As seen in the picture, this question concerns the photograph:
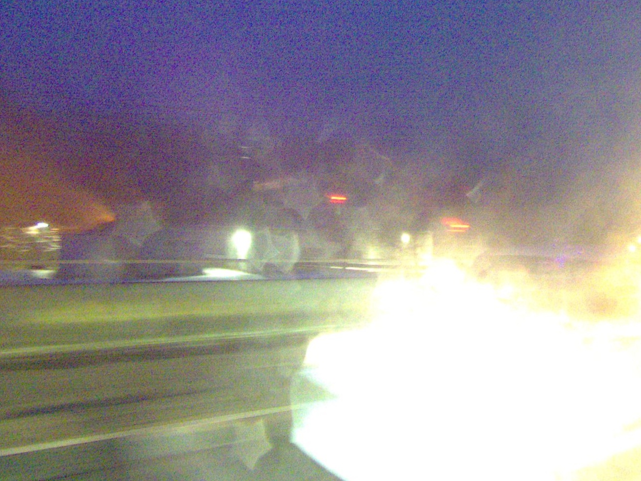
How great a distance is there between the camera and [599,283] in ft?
11.5

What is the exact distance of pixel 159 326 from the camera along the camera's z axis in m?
7.46

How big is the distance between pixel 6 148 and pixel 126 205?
930 cm

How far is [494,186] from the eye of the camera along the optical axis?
19.8 meters

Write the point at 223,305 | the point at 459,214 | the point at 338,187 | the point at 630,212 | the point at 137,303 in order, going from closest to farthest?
the point at 137,303, the point at 223,305, the point at 459,214, the point at 338,187, the point at 630,212

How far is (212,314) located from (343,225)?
29.5ft

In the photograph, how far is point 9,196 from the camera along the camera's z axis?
139ft

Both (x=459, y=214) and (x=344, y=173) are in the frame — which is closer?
(x=459, y=214)

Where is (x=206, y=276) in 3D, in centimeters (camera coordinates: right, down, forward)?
(-169, 52, 789)

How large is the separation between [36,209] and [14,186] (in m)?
2.21

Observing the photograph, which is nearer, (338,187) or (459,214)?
(459,214)

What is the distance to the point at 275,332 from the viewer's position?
322 inches

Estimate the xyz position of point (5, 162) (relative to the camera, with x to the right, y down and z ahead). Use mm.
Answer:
(-23716, -5676, 40810)

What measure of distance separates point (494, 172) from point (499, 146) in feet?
3.32

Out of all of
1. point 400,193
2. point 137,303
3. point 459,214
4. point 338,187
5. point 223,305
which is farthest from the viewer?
point 400,193

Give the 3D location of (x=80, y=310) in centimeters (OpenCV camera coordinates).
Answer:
(-316, 89, 708)

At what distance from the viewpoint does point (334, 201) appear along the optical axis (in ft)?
53.8

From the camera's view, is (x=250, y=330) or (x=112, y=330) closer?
(x=112, y=330)

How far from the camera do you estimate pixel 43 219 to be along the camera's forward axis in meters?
39.6

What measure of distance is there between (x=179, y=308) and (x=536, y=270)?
5.34 m

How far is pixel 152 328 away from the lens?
744 cm

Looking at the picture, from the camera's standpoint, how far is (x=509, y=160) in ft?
63.0

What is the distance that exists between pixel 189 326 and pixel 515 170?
15529 millimetres
